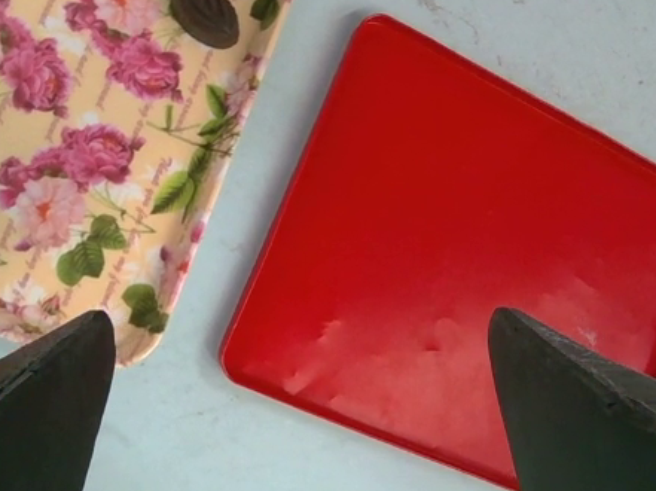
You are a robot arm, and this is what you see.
Which way, left or right, is the wrong direction to pan the camera to centre the flowered tray at 76,79?
Answer: right
Tapping the flowered tray at 76,79 on its left edge sends it which way, away from the centre or toward the centre of the image?
Answer: toward the centre
